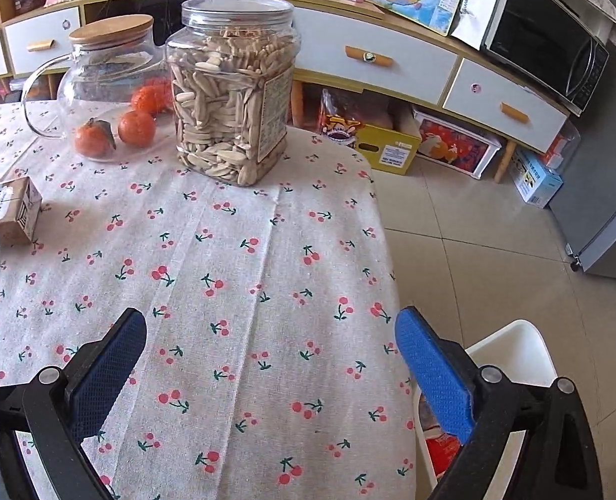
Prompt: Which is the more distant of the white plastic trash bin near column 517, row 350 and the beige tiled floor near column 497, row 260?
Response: beige tiled floor

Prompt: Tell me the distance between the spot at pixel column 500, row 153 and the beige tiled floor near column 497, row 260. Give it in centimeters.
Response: 44.7

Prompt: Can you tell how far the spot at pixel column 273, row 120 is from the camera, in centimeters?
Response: 23.9

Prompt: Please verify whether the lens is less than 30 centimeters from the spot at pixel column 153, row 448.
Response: Yes.

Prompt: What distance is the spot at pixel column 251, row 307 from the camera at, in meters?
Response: 0.201

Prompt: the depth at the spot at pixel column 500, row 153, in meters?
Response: 0.929

